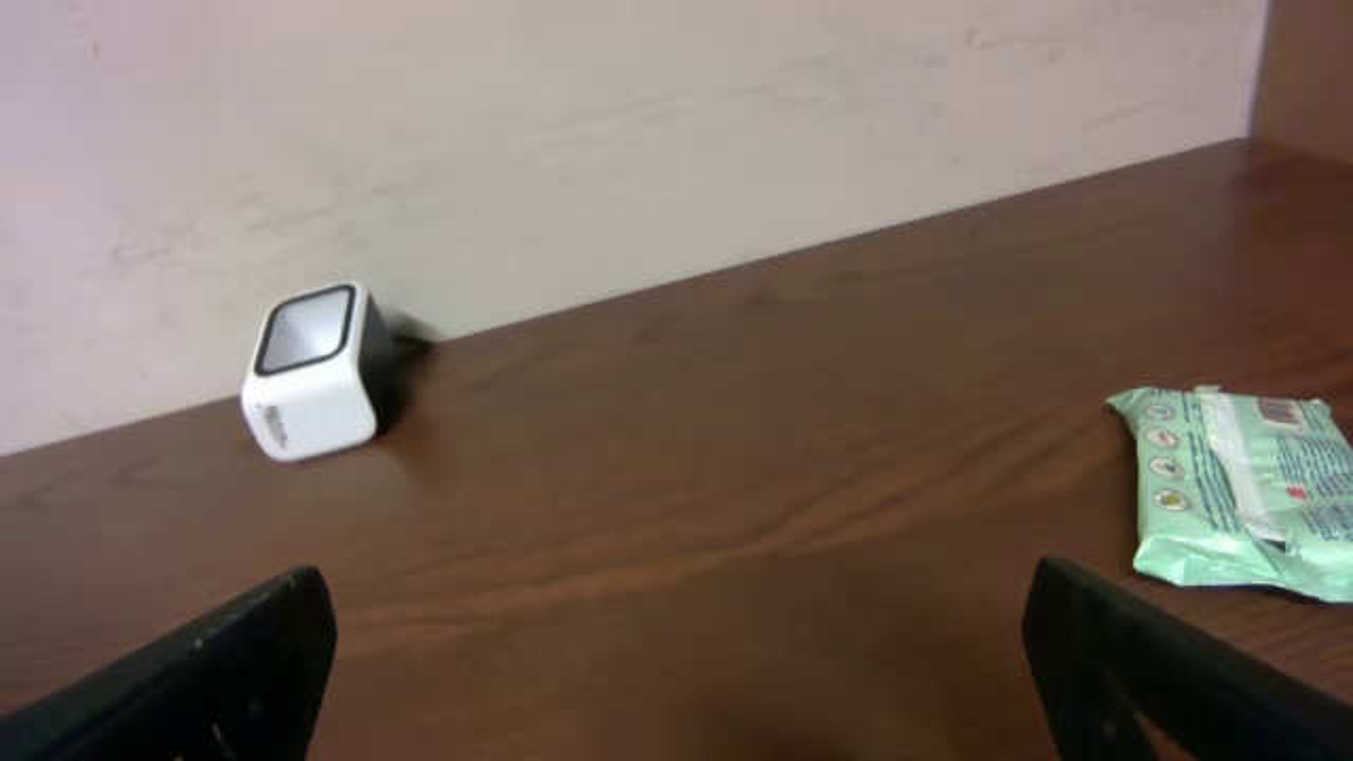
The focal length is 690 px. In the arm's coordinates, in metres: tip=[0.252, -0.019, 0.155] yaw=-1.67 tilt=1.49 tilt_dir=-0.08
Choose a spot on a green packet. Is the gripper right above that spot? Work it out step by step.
Green packet: pixel (1242, 455)
Where the gripper would land: below the image
Error right in the image ≈ 0.204 m
Error up in the image ≈ 0.162 m
Image right, in the arm's axes = (cos(yaw), sin(yaw)) = (cos(-1.67), sin(-1.67)) = (-0.099, -0.995)
Image up, in the arm's axes = (-sin(yaw), cos(yaw)) = (0.995, -0.099)
Move = error right * image right + error up * image up = 0.204 * (-0.099, -0.995) + 0.162 * (0.995, -0.099) = (0.141, -0.219) m
New position = tip + move = (0.252, -0.019) + (0.141, -0.219) = (0.393, -0.238) m
Length of the move = sqrt(0.141^2 + (-0.219)^2) = 0.260 m
Lined up (within 0.02 m)? 0.260 >= 0.02, so no
